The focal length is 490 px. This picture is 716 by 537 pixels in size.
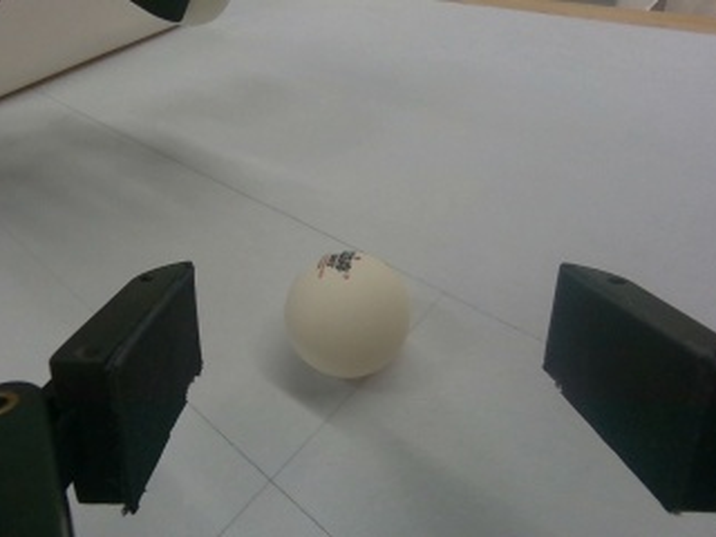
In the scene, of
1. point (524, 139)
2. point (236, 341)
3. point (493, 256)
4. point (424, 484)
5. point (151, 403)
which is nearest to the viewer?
point (151, 403)

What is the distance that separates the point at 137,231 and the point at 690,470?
228 mm

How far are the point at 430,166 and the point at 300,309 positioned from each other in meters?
0.137

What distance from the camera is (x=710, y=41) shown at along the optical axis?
0.332m

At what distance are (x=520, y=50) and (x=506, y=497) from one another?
31.2 centimetres

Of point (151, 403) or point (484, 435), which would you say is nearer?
point (151, 403)

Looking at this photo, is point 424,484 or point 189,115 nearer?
point 424,484

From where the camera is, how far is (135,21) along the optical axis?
1.333 ft

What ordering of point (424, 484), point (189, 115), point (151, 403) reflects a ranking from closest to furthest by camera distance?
1. point (151, 403)
2. point (424, 484)
3. point (189, 115)

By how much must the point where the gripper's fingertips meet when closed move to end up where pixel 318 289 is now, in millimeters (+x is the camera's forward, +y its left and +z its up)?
(28, 13, 2)

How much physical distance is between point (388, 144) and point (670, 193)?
0.135 metres

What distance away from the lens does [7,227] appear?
242mm

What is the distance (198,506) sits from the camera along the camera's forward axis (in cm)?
13.6

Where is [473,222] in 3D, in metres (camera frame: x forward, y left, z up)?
(0.218, -0.050, 0.020)

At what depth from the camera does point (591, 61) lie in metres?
0.326

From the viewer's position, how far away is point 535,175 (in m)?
0.241

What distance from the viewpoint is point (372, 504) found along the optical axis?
5.29 inches

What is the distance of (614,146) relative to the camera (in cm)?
25.4

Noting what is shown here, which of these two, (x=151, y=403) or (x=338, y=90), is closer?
(x=151, y=403)

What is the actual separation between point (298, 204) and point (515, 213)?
0.330ft

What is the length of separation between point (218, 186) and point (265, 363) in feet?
0.393

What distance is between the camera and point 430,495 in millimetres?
136

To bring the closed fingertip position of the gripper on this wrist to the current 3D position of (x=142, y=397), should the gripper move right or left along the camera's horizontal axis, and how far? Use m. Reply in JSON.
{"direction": "left", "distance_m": 0.036}

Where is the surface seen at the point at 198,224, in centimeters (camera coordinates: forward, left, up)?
(23.1, 7.8, 2.1)

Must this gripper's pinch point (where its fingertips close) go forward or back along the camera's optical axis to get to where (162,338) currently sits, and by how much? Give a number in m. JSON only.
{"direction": "back", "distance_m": 0.030}

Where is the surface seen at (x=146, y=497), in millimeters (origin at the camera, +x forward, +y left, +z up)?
(138, 62, -67)

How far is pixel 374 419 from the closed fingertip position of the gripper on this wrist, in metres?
0.056
